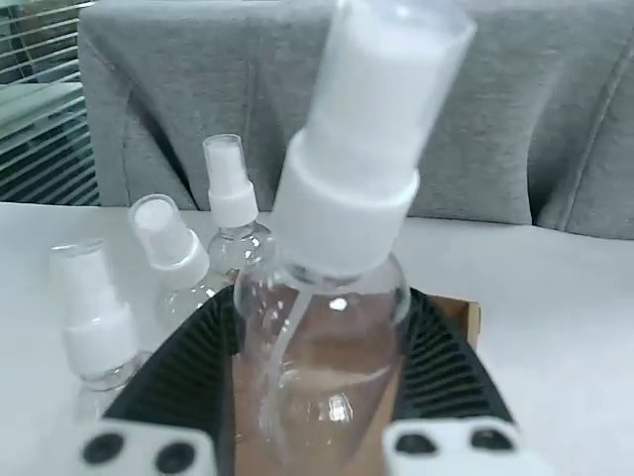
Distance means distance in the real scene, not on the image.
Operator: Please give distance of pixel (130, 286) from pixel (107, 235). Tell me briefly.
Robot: The distance is about 10.3 cm.
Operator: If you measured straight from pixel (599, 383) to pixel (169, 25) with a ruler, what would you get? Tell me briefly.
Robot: My estimate is 39.4 cm.
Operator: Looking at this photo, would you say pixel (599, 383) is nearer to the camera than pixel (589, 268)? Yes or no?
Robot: yes
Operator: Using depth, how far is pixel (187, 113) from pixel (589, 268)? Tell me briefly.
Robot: Around 35.7 cm.
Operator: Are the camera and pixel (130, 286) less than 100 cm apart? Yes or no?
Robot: yes
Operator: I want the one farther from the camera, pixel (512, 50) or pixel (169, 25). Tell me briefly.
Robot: Farther: pixel (169, 25)
